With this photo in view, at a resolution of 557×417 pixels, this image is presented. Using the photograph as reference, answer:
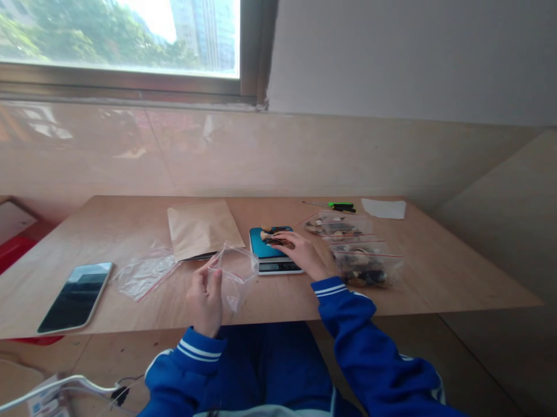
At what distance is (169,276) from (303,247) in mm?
322

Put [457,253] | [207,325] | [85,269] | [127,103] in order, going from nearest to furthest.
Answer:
1. [207,325]
2. [85,269]
3. [127,103]
4. [457,253]

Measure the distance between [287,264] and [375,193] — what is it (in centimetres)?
57.8

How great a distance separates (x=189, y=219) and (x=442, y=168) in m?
0.918

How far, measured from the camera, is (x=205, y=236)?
46.9 centimetres

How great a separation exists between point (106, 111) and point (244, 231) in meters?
3.181

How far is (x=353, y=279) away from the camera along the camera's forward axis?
447mm

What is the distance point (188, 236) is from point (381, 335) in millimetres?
452

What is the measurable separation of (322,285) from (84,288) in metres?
0.483

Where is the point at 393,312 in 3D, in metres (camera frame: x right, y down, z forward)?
(0.233, 0.285, 0.405)

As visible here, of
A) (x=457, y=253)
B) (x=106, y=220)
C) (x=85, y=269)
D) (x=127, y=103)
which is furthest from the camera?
(x=457, y=253)

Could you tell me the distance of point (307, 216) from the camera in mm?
661

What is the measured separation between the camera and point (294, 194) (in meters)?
0.738

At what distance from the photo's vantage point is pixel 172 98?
1.425 feet

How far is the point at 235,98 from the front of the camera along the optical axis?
18.41 inches

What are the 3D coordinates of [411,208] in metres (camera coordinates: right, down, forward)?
(0.502, 0.002, 0.771)

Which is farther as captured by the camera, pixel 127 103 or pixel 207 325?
pixel 127 103

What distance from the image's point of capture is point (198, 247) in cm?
44.1

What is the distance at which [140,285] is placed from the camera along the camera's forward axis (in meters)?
0.375

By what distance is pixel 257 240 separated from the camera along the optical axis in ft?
1.616

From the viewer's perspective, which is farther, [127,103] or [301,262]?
[127,103]

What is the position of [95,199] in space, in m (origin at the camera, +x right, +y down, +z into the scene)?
(-0.648, -0.042, 0.587)

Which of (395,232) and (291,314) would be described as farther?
(395,232)
